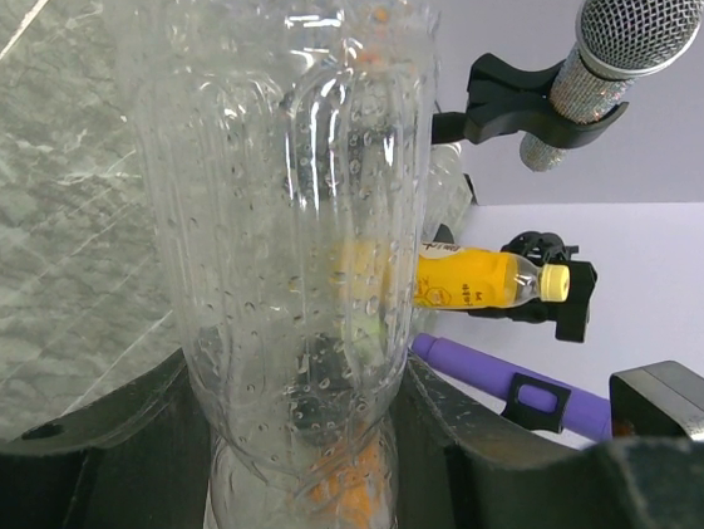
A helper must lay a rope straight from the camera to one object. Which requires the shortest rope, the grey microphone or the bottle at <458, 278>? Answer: the grey microphone
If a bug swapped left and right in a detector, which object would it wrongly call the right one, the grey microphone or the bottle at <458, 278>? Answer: the bottle
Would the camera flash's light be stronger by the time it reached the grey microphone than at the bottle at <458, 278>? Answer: yes
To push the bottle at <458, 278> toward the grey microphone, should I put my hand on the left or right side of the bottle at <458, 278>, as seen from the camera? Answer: left
